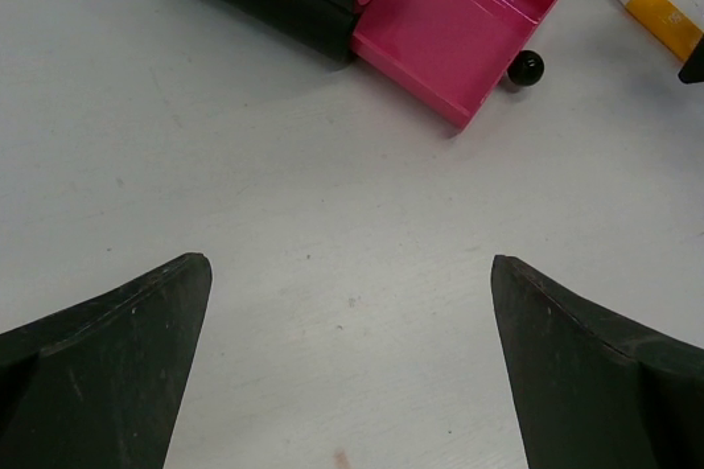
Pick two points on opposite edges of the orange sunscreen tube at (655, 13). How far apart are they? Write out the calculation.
True span ≈ 3.3 cm
Opposite edges: (644, 26), (668, 0)
Span in the image = √((668 − 644)² + (26 − 0)²) = 35 px
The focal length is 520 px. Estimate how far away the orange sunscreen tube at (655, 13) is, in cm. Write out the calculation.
Depth = focal length × true span ÷ span in the image = 520 × 3.3 ÷ 35 = 49.0 cm
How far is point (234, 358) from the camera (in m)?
0.342
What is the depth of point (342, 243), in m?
0.384
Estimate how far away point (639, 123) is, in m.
0.466
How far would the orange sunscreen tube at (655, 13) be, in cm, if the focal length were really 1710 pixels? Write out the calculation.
Depth = focal length × true span ÷ span in the image = 1710 × 3.3 ÷ 35 = 161.2 cm
